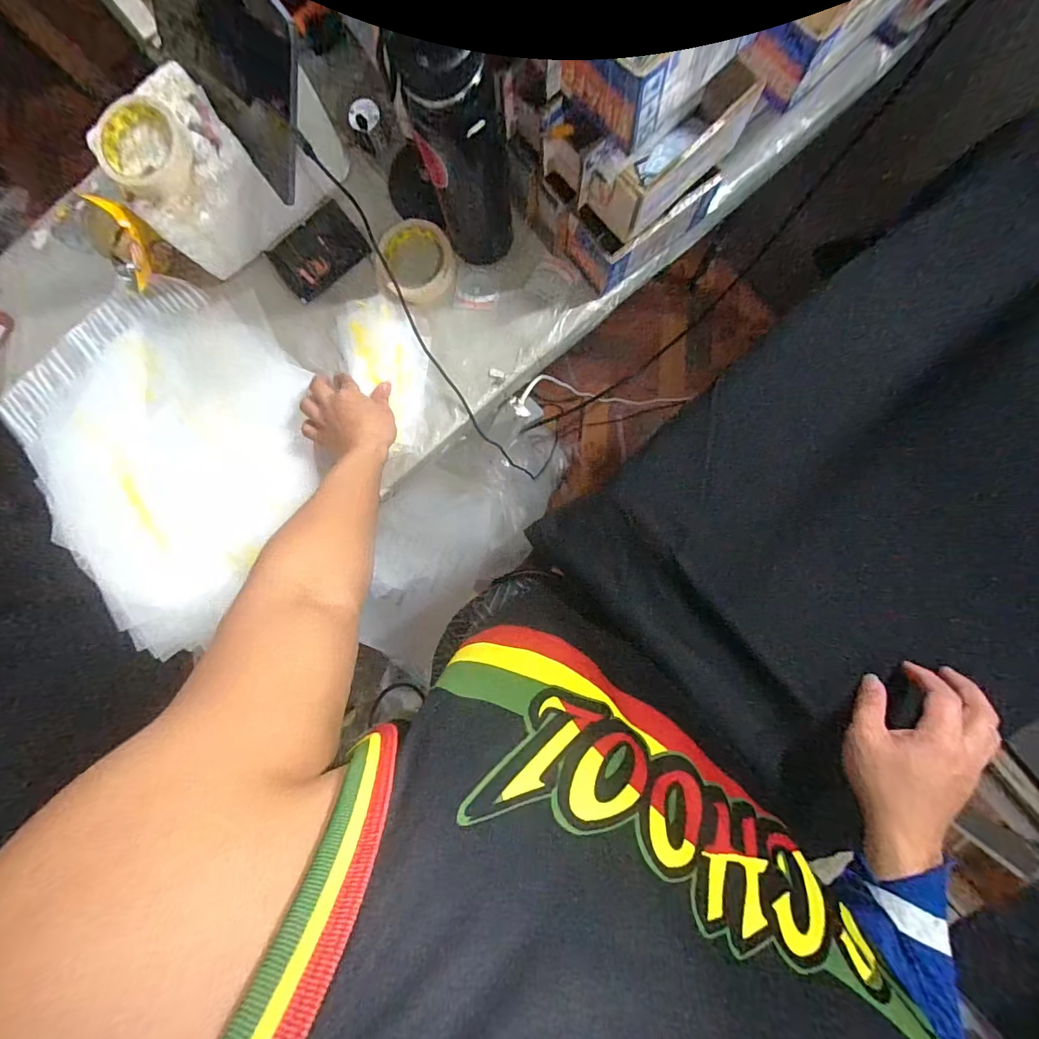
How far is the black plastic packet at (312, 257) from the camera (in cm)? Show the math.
Endpoints: (284, 283), (354, 223)
True span ~ 12.0 cm
Span in pixels = sqrt((354 - 284)**2 + (283 - 223)**2) = 92 px
Focal length ~ 460 px
Distance from the camera = focal length * true span / span in pixels = 460 * 12.0 / 92 = 60.0 cm
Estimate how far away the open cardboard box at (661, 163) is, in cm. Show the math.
Endpoints: (596, 217), (755, 75)
True span ~ 20.9 cm
Span in pixels = sqrt((755 - 596)**2 + (217 - 75)**2) = 213 px
Distance from the camera = focal length * true span / span in pixels = 460 * 20.9 / 213 = 45.1 cm
